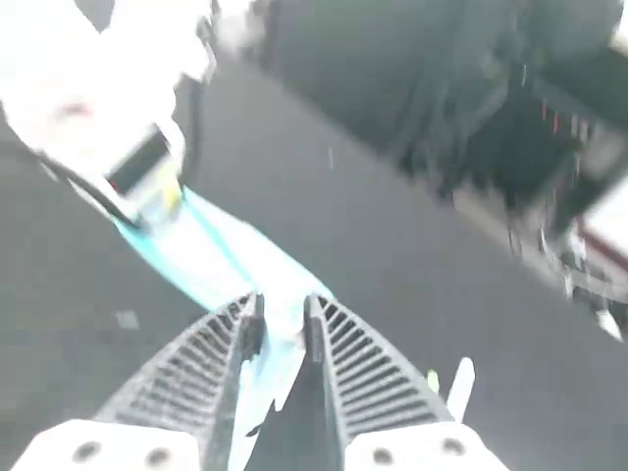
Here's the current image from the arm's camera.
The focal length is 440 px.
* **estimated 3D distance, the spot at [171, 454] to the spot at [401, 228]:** 46 cm
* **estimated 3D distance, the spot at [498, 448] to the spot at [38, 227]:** 45 cm
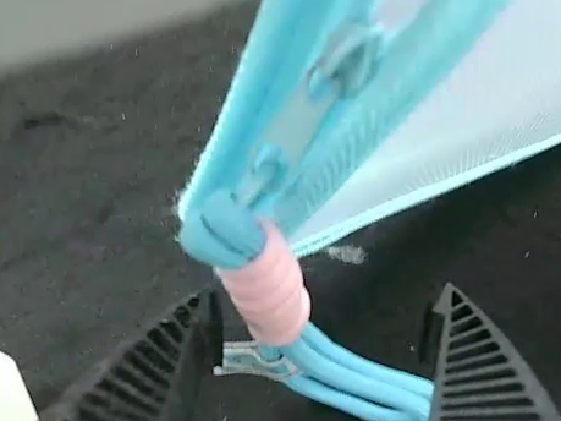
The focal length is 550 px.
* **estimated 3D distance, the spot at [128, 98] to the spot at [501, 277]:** 18 cm
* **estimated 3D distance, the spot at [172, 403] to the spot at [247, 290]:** 3 cm
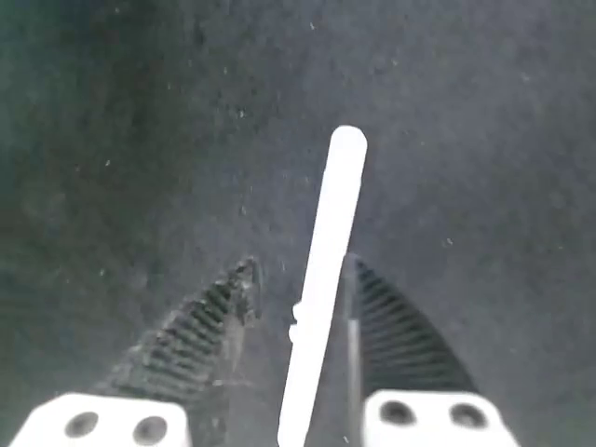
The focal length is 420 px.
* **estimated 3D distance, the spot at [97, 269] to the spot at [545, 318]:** 18 cm
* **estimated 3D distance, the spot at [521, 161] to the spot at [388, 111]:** 5 cm
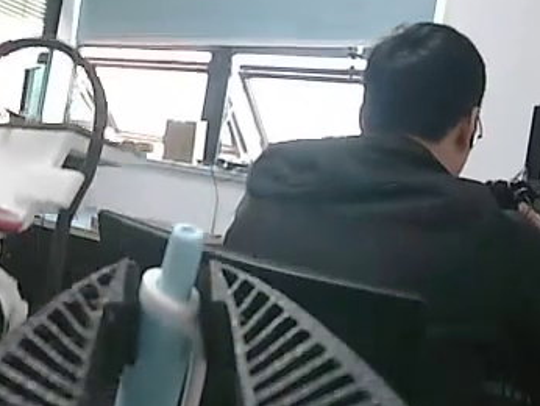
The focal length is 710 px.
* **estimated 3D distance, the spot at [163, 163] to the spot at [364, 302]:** 241 cm
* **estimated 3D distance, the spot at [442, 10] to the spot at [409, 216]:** 178 cm
